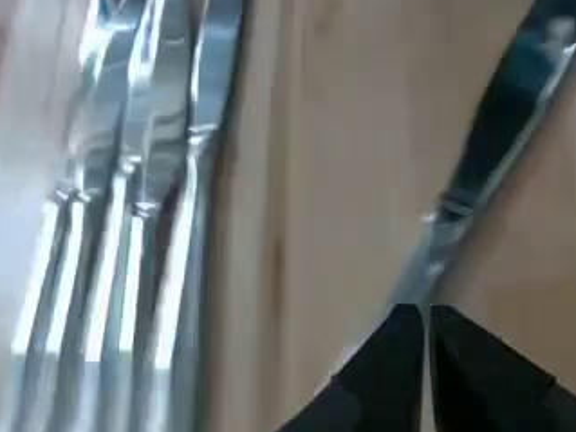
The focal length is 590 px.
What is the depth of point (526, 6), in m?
0.181
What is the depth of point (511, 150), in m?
0.166
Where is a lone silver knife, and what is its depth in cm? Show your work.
Pixel: (519, 71)
Endpoints: (489, 84), (545, 113)
Span in pixels = √((545 - 489)² + (113 - 84)²) = 63 px
True span ≈ 1.9 cm
Distance from the camera = focal length × true span / span in pixels = 590 × 1.9 / 63 = 17.8 cm
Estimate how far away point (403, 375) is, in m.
0.076
